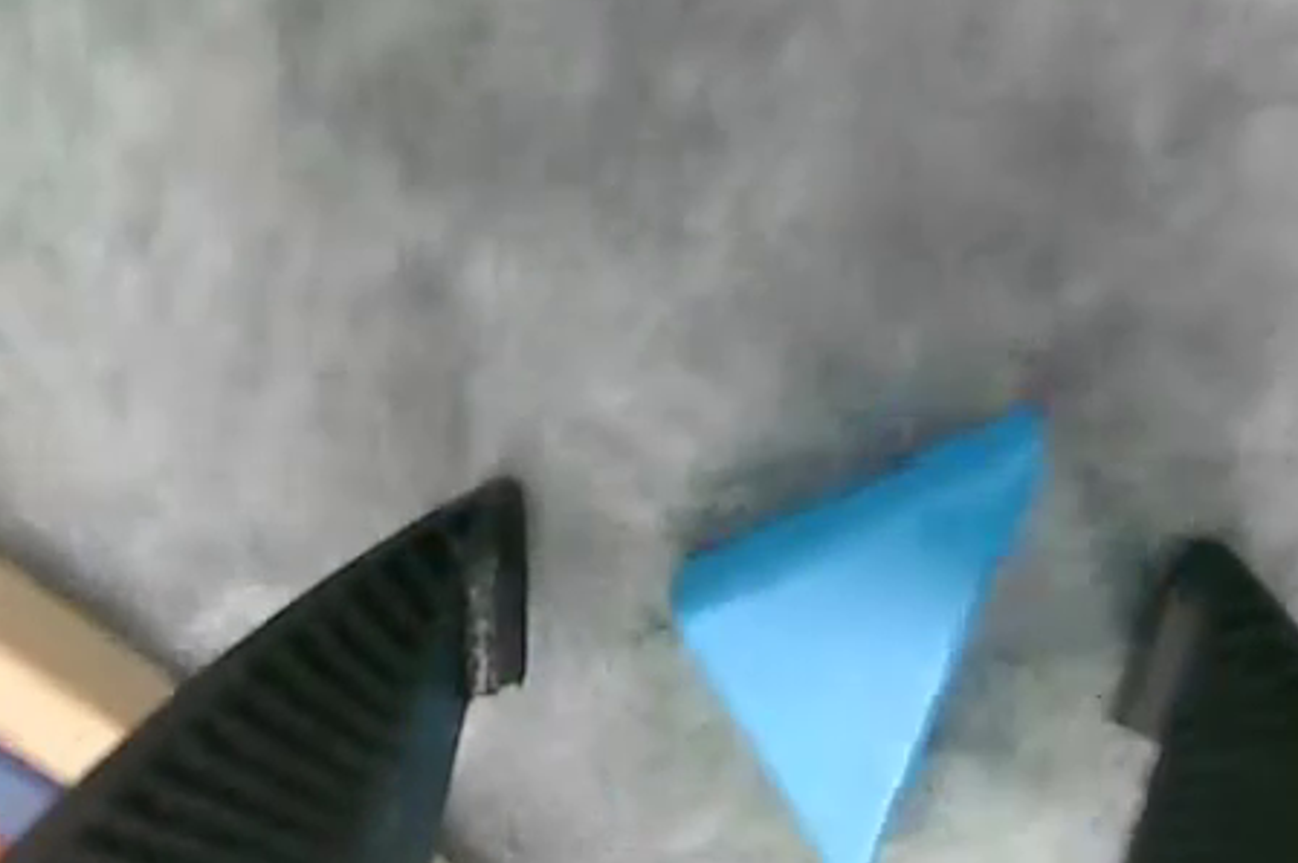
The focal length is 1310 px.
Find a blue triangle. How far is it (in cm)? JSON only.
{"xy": [859, 629], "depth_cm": 11.0}
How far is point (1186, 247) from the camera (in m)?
0.102
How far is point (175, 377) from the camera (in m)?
0.123
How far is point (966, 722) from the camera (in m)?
0.125
